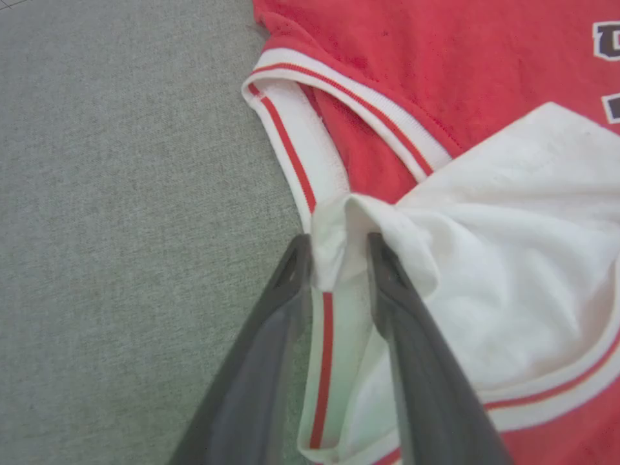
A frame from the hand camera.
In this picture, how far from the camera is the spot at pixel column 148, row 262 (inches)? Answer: Around 5.3 in.
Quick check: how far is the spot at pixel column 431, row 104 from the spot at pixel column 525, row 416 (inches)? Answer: 4.7 in or so.
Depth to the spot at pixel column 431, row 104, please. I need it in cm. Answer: The spot at pixel column 431, row 104 sits about 12.8 cm away.
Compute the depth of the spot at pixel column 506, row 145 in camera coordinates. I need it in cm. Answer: 10.7 cm.
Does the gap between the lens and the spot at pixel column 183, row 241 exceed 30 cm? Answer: nope
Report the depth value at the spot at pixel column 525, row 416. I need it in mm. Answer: Somewhere near 95 mm.
